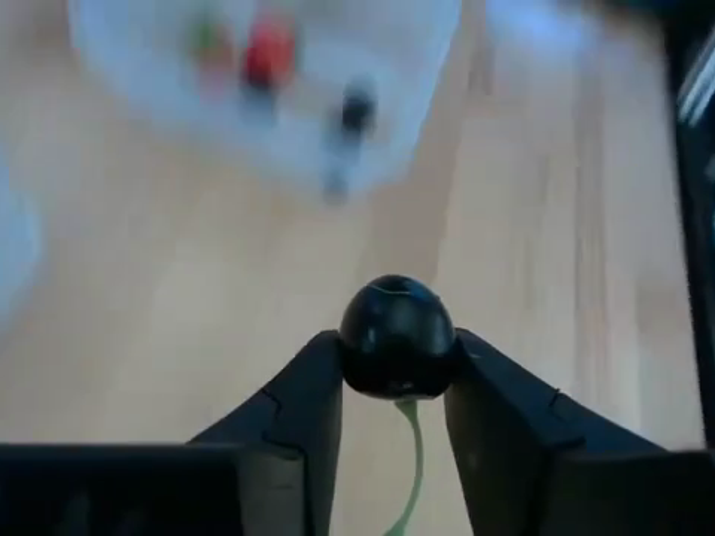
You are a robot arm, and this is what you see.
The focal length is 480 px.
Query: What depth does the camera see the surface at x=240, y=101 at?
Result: ~29.9 centimetres
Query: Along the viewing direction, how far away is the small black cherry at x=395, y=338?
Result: ~9.4 centimetres
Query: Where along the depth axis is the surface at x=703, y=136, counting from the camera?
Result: ~43.7 centimetres
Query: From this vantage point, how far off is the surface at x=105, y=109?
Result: ~27.4 centimetres
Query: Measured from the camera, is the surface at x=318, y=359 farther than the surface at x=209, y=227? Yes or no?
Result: No
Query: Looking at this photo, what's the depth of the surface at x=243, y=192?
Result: ~27.7 centimetres
